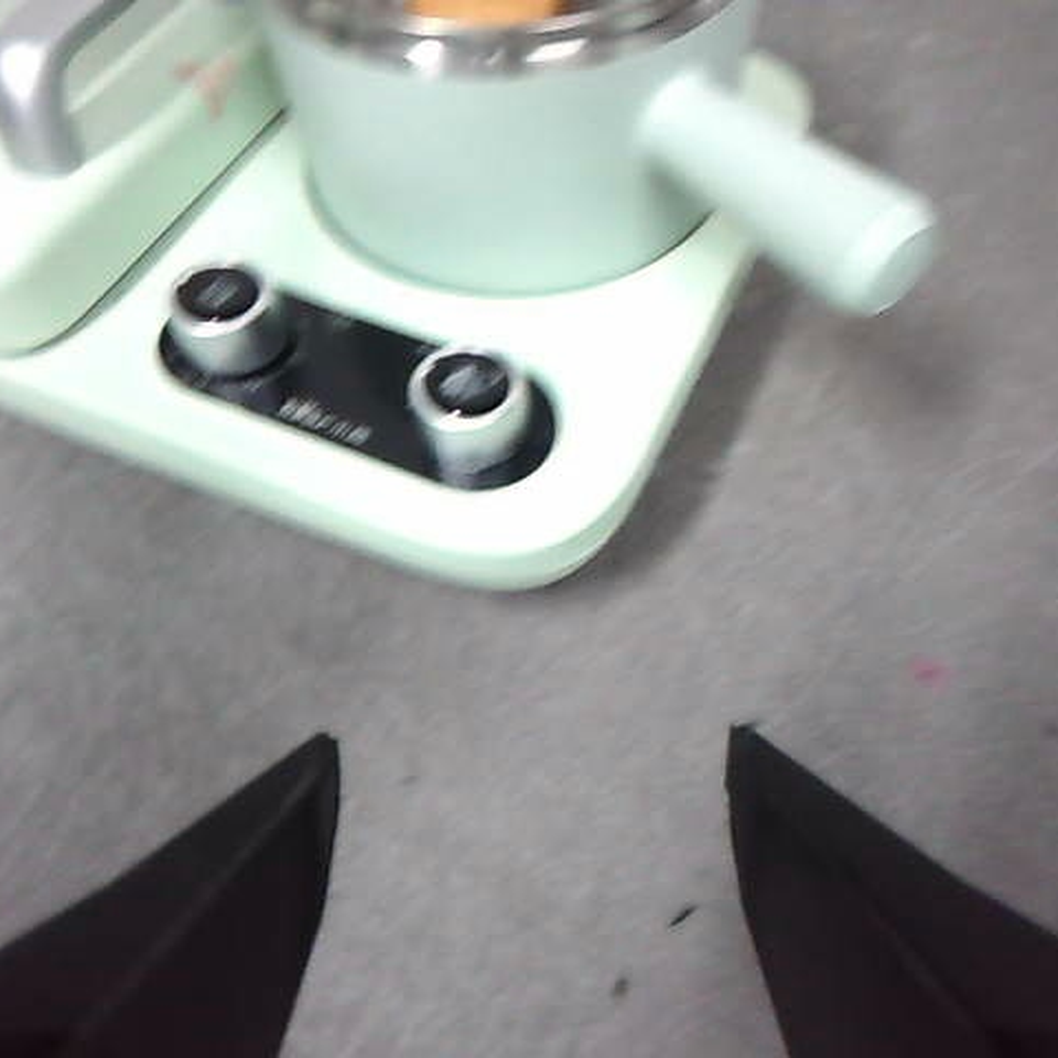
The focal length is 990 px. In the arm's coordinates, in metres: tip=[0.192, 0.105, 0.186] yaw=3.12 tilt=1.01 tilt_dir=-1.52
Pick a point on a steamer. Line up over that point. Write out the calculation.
Steamer: at (490, 179)
Spot straight below the gripper: (592, 1024)
Error right in the picture ≈ -0.018 m
Error up in the picture ≈ 0.202 m
Picture right, in the arm's axes = (cos(yaw), sin(yaw)) = (cos(3.12), sin(3.12)) = (-1.000, 0.022)
Picture up, in the arm's axes = (-sin(yaw), cos(yaw)) = (-0.022, -1.000)
Move = error right × picture right + error up × picture up = -0.018 × (-1.000, 0.022) + 0.202 × (-0.022, -1.000) = (0.014, -0.202) m
Goal = tip + move = (0.192, 0.105) + (0.014, -0.202) = (0.206, -0.097) m
Length of the move = √(0.014² + (-0.202)²) = 0.202 m
Already lined up (within 0.02 m)? 0.202 ≥ 0.02, so no
